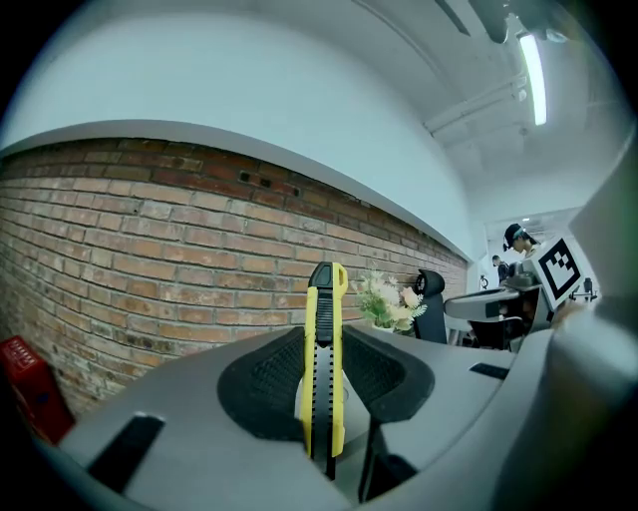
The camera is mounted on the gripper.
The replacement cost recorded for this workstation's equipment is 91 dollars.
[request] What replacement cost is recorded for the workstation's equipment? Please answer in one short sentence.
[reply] The recorded replacement cost is 91 dollars.
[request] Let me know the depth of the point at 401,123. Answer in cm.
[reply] 80.0
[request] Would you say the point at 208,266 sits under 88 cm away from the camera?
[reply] Yes.
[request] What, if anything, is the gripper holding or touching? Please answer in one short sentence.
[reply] The gripper is holding a yellow and black utility knife.
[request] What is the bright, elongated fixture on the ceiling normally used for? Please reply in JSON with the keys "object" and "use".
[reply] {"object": "ceiling light", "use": "illuminating the room"}
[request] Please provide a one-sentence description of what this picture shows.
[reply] A wide-angle view shows a yellow and black utility knife held upright by a gripper, with a brick wall, flowers, and a person near a table in the background.
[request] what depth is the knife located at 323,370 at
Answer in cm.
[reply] 9.7
